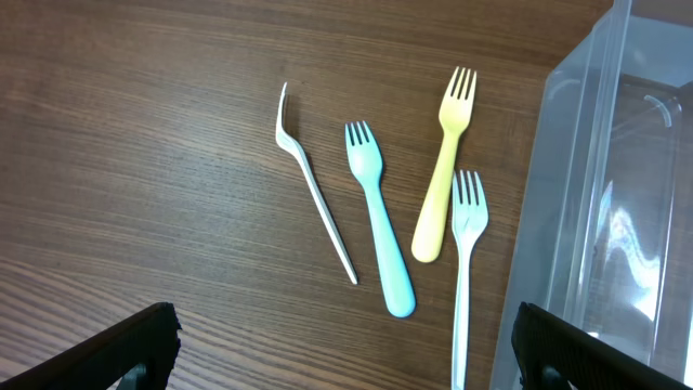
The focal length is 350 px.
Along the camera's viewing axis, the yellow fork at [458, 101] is 287 mm out.
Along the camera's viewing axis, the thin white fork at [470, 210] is 266 mm out.
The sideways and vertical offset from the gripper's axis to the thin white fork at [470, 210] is 94 mm to the right and 54 mm down.
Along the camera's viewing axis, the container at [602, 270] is 268 mm out.
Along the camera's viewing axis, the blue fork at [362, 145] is 277 mm out.
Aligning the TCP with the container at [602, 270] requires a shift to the right.
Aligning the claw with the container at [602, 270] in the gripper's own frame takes 197 mm to the right and 97 mm down.
